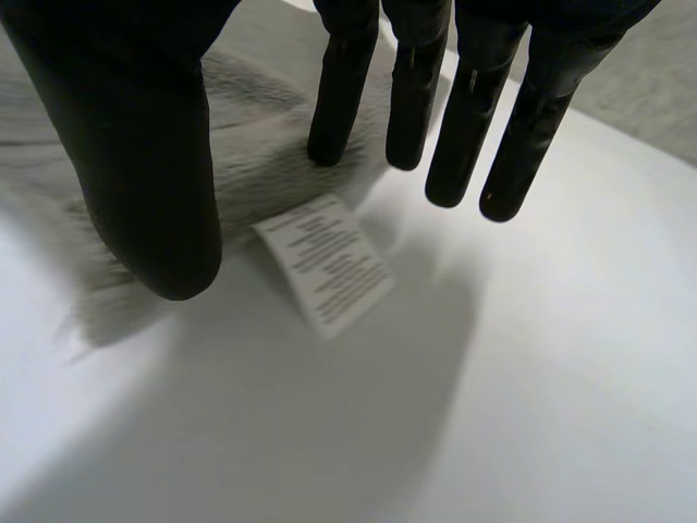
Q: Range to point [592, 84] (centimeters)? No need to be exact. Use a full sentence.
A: The distance between the lens and point [592, 84] is 57 cm.
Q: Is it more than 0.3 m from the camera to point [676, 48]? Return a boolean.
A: True
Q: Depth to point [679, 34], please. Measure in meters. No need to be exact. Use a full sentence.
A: Point [679, 34] sits 0.52 m from the camera.
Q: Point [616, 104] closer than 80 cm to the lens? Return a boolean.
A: True
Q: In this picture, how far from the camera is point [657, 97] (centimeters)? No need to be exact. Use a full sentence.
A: In this image, the depth of point [657, 97] is roughly 55 cm.
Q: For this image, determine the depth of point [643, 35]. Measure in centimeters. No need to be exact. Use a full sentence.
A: Along the camera's viewing axis, point [643, 35] is 53 cm out.
